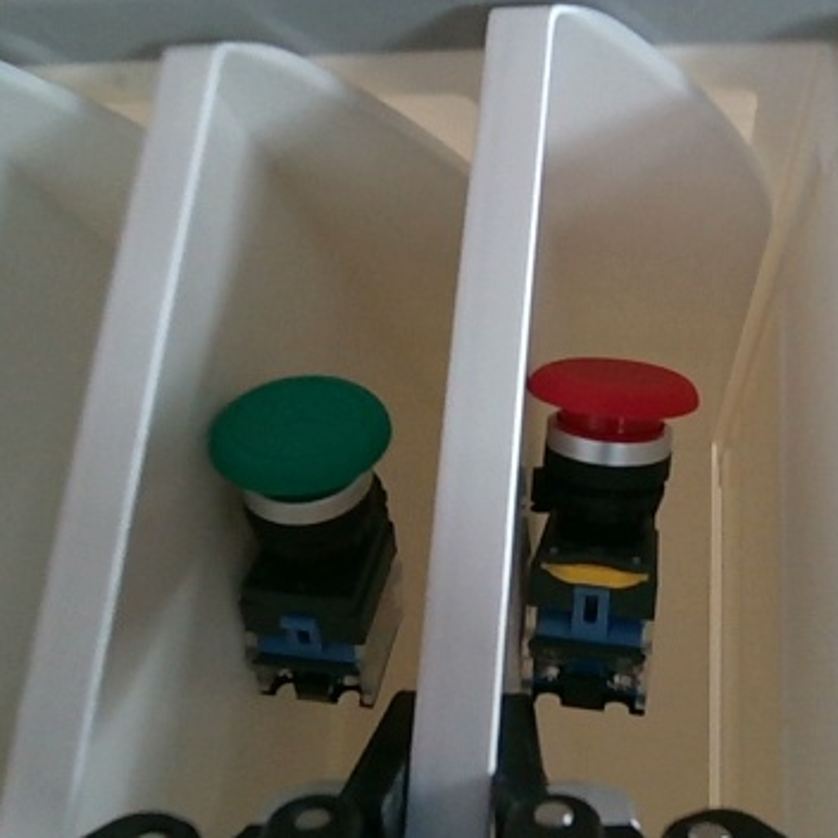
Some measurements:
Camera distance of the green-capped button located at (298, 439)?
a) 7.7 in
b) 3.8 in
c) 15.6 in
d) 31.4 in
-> a) 7.7 in
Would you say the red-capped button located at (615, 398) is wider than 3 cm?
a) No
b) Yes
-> a) No
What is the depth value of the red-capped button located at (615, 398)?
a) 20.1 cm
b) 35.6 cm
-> a) 20.1 cm
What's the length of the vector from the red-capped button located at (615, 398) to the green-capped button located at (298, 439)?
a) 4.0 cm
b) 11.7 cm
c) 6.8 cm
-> c) 6.8 cm
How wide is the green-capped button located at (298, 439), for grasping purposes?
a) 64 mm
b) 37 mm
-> b) 37 mm
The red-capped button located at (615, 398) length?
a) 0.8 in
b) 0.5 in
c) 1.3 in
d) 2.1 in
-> c) 1.3 in
